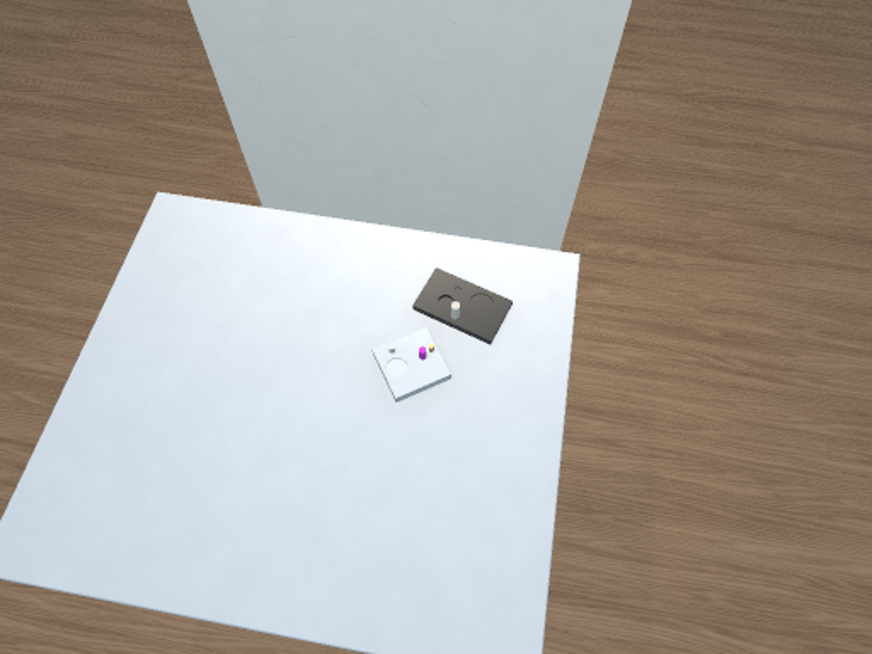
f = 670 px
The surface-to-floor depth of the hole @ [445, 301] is 10 millimeters.
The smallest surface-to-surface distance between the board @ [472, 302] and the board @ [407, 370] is 29 millimeters.
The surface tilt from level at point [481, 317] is 6°.
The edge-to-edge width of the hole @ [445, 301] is 30 millimeters.
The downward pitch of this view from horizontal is 62°.
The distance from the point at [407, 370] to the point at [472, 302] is 178 millimeters.
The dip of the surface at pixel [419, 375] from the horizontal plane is 1°.
